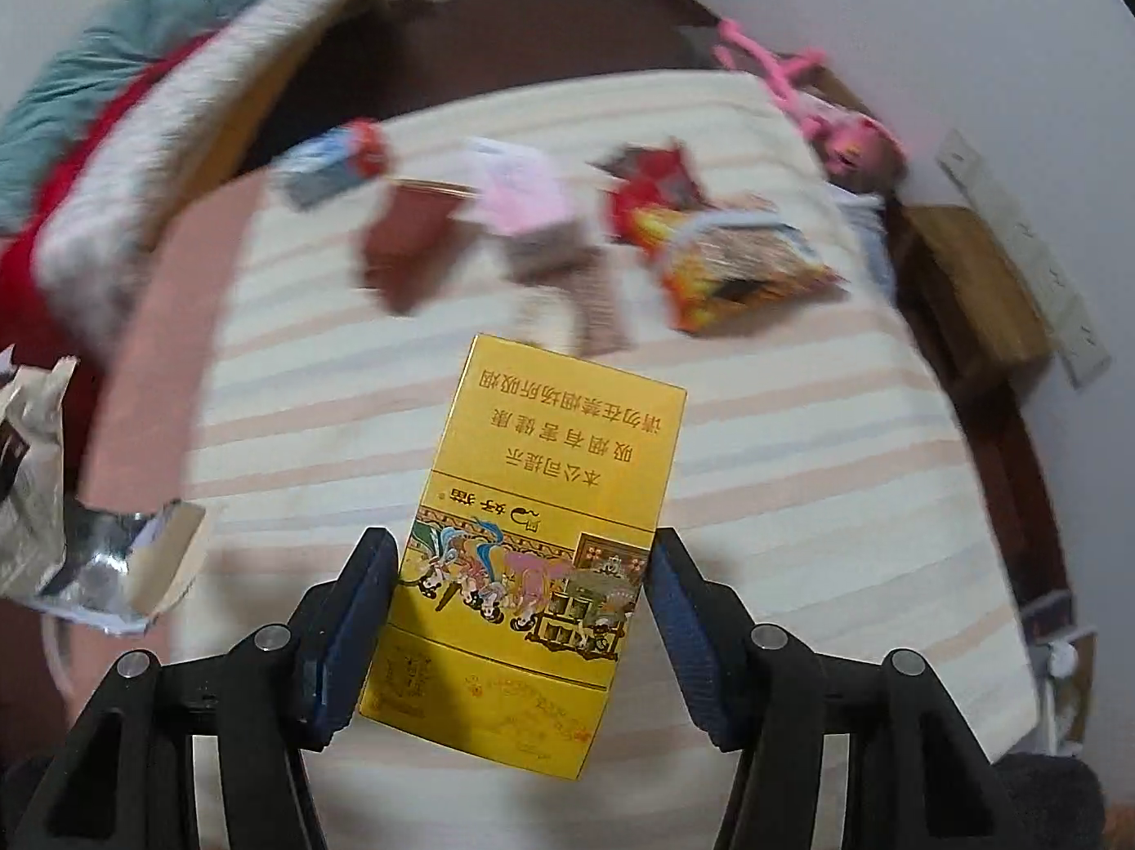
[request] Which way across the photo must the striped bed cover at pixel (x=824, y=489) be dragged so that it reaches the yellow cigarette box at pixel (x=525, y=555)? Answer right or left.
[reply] left
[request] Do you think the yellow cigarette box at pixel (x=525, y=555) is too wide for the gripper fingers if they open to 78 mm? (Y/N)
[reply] N
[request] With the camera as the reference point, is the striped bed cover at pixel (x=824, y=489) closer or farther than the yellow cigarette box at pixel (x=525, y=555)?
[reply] farther
